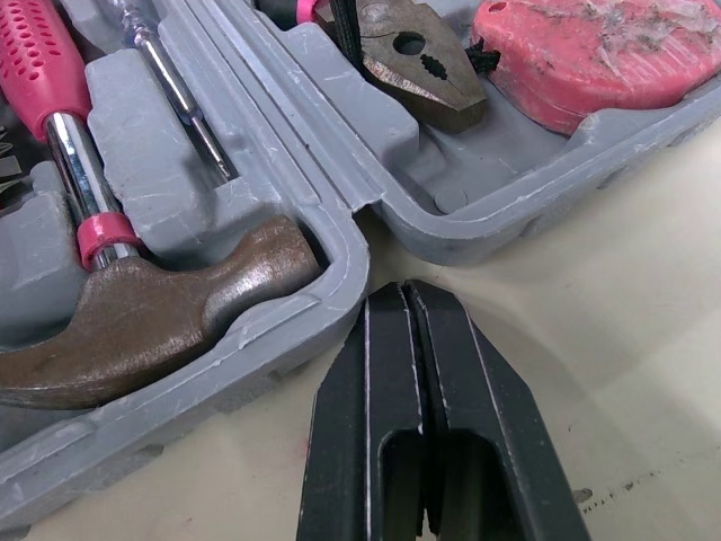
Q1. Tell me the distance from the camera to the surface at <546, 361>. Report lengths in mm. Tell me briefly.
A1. Roughly 94 millimetres.

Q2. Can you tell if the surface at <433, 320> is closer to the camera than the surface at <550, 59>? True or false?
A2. True

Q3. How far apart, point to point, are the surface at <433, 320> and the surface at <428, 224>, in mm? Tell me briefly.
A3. About 19 millimetres, straight-line.

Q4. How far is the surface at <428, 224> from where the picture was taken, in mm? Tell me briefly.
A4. Roughly 87 millimetres.

